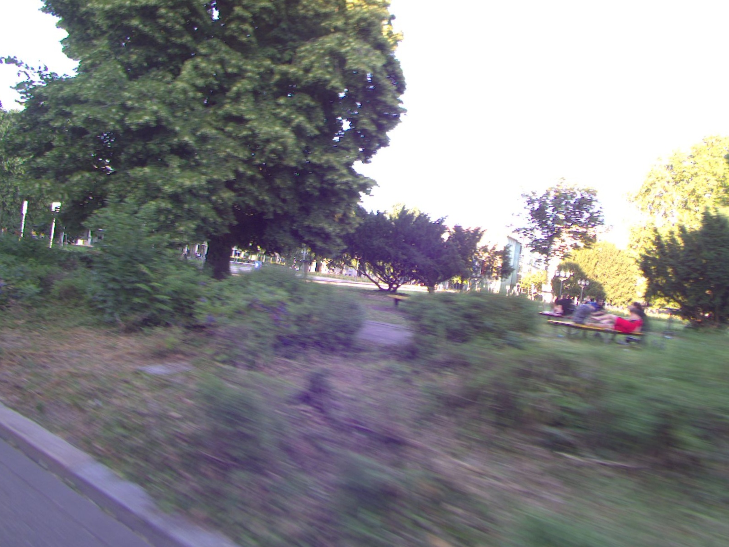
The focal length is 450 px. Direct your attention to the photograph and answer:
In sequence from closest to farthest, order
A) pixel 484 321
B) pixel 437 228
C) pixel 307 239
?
1. pixel 484 321
2. pixel 307 239
3. pixel 437 228

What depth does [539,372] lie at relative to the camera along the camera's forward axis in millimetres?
3934

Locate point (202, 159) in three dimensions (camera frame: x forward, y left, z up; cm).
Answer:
(1071, 374, 253)

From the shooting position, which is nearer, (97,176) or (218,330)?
(218,330)

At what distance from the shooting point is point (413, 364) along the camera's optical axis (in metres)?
6.30

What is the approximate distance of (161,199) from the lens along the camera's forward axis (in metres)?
9.94

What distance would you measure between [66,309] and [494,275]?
73.1 ft

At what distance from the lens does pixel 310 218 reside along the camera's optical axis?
1352cm

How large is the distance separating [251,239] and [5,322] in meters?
8.65

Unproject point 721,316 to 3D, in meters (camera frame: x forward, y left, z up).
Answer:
(20.26, -16.83, -1.96)

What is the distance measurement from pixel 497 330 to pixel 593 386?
2.33 meters

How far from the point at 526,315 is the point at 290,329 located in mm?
3309

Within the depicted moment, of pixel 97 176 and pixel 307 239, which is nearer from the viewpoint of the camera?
pixel 97 176

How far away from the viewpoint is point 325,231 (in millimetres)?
13214

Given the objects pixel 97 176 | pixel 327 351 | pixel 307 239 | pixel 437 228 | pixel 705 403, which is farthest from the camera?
pixel 437 228

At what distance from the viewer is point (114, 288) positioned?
6.66 meters

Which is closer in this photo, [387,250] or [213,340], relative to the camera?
[213,340]

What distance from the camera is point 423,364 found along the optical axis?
20.5 ft

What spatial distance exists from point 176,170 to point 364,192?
505 cm

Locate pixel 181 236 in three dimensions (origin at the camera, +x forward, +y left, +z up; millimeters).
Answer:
(9594, 3787, 736)

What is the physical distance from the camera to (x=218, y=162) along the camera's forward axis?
10949 millimetres

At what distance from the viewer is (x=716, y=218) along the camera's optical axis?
19096 millimetres

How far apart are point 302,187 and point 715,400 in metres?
11.5
